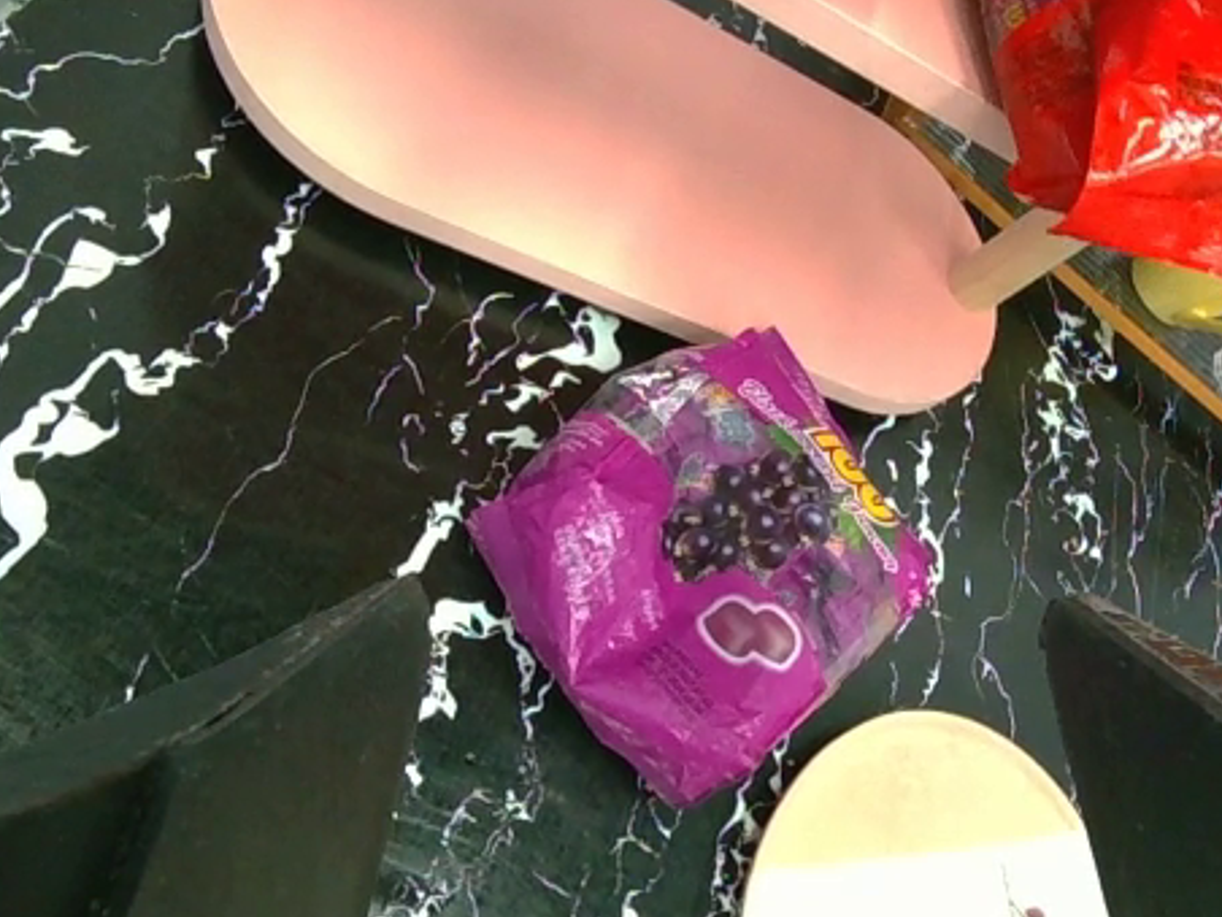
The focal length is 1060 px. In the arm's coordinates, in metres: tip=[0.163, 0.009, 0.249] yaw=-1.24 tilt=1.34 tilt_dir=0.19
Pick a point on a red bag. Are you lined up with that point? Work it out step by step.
Red bag: at (1215, 104)
Going straight down, the gripper lands at: (348, 802)
Offset right in the picture ≈ 0.136 m
Offset up in the picture ≈ 0.160 m
Picture right, in the arm's axes = (cos(yaw), sin(yaw)) = (cos(-1.24), sin(-1.24)) = (0.325, -0.946)
Picture up, in the arm's axes = (-sin(yaw), cos(yaw)) = (0.946, 0.325)
Move = offset right × picture right + offset up × picture up = 0.136 × (0.325, -0.946) + 0.160 × (0.946, 0.325) = (0.196, -0.077) m
Goal = tip + move = (0.163, 0.009) + (0.196, -0.077) = (0.359, -0.068) m
Distance to move = √(0.196² + (-0.077)²) = 0.211 m
Lined up (within 0.02 m)? 0.211 ≥ 0.02, so no
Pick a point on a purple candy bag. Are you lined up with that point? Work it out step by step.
Purple candy bag: at (696, 555)
Going straight down, the gripper lands at: (348, 802)
Offset right in the picture ≈ 0.098 m
Offset up in the picture ≈ 0.090 m
Picture right, in the arm's axes = (cos(yaw), sin(yaw)) = (cos(-1.24), sin(-1.24)) = (0.325, -0.946)
Picture up, in the arm's axes = (-sin(yaw), cos(yaw)) = (0.946, 0.325)
Move = offset right × picture right + offset up × picture up = 0.098 × (0.325, -0.946) + 0.090 × (0.946, 0.325) = (0.117, -0.063) m
Goal = tip + move = (0.163, 0.009) + (0.117, -0.063) = (0.280, -0.054) m
Distance to move = √(0.117² + (-0.063)²) = 0.133 m
Lined up (within 0.02 m)? 0.133 ≥ 0.02, so no
